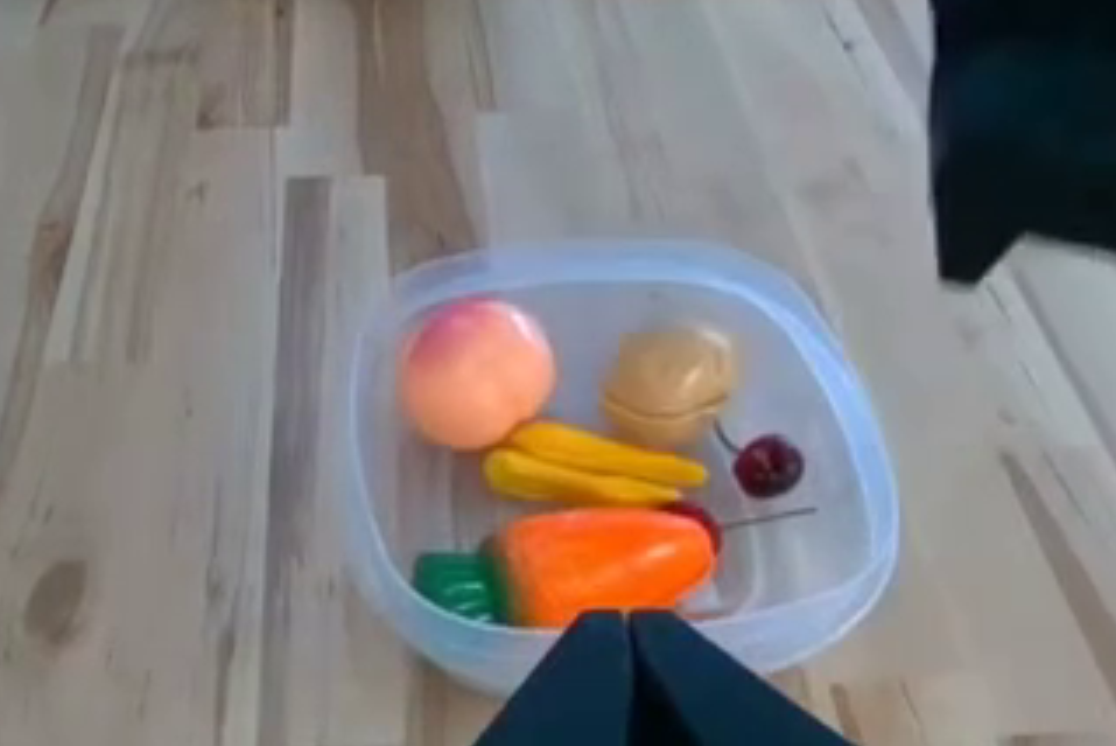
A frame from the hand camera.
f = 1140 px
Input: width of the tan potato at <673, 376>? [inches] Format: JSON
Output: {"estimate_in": 1.6}
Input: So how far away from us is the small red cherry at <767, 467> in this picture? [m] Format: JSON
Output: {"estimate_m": 0.386}
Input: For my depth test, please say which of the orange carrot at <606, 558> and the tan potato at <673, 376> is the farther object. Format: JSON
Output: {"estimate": "tan potato"}
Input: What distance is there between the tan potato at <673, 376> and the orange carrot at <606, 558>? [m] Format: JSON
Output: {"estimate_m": 0.083}
